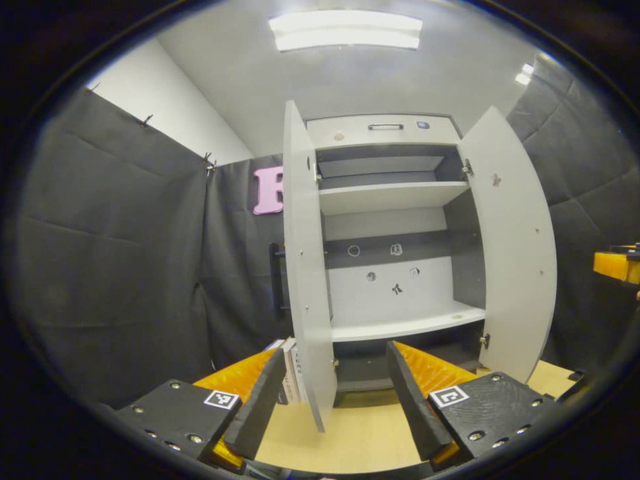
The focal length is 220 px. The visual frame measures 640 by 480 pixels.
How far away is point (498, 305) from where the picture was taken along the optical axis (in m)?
0.357

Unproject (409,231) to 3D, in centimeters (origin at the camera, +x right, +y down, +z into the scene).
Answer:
(30.3, -3.6, 67.7)

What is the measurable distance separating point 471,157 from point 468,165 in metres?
0.029

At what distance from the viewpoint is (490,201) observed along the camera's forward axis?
379 millimetres

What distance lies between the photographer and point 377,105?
1582 millimetres

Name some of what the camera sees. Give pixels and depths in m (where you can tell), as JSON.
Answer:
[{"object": "shoe cabinet", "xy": [385, 131], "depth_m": 0.478}, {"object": "pale wooden floor", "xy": [361, 433]}]

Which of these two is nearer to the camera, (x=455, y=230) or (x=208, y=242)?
(x=455, y=230)

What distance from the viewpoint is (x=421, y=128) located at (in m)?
0.472

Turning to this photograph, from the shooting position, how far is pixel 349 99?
1552 mm

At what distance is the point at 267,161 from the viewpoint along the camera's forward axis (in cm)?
93.4

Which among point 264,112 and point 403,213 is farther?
point 264,112

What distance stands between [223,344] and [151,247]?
64.8 centimetres

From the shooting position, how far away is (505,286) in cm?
33.9

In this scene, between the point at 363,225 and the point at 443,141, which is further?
the point at 363,225

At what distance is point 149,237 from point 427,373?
3.409 feet

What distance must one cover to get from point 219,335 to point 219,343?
0.197 feet

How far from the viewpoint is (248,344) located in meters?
0.894

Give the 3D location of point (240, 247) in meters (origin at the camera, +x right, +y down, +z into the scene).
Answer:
(-0.366, 0.038, 0.931)
